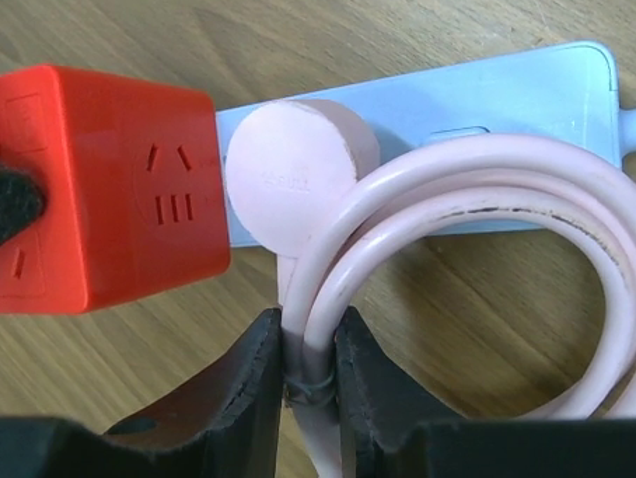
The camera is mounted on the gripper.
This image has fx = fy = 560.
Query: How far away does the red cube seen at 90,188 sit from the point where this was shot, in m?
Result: Roughly 0.132m
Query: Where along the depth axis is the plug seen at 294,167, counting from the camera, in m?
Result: Roughly 0.123m
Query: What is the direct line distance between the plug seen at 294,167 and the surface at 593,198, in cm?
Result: Roughly 6.3cm
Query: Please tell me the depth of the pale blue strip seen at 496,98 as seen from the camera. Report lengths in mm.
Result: Roughly 136mm
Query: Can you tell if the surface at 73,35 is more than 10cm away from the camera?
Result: Yes
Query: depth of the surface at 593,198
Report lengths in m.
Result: Roughly 0.112m
